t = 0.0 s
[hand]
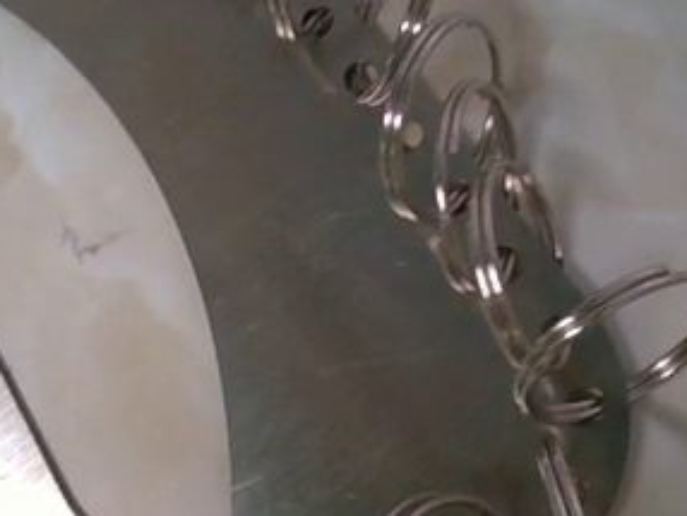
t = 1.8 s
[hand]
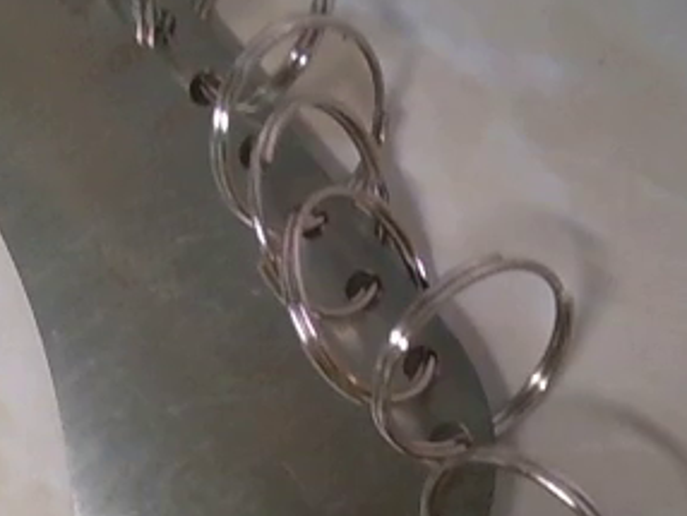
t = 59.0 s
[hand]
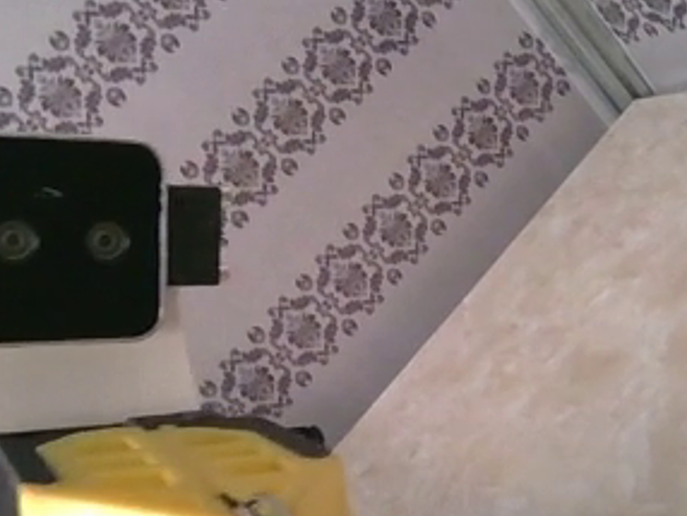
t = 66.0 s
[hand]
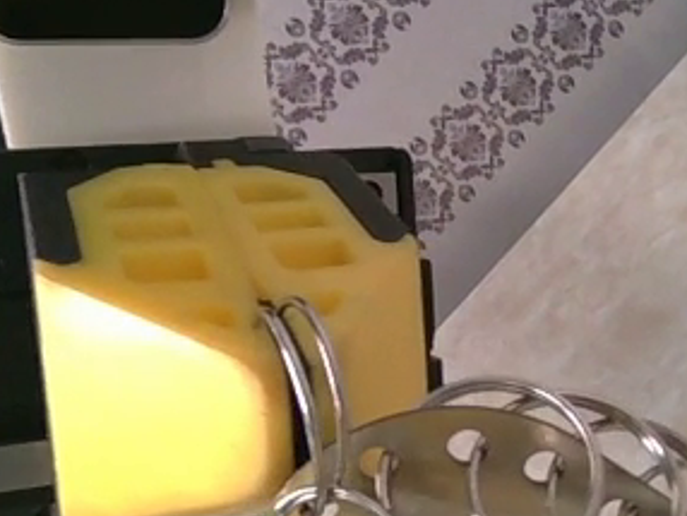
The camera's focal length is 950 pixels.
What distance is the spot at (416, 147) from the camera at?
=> 30.3 inches
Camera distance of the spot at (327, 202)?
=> 5.5 inches
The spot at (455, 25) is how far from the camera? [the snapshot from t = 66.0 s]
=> 29.7 inches
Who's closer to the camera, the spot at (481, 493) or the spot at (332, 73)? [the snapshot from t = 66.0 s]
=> the spot at (481, 493)
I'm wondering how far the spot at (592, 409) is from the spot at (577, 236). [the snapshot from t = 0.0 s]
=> 0.8 inches
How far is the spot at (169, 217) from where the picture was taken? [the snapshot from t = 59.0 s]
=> 8.1 inches
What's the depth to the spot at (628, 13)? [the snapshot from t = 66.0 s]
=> 30.6 inches
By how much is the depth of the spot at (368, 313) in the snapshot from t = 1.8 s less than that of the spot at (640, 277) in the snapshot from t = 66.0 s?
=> 18.0 inches
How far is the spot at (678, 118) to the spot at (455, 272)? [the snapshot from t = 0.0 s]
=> 1.2 inches
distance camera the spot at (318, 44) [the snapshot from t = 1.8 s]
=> 4.4 inches
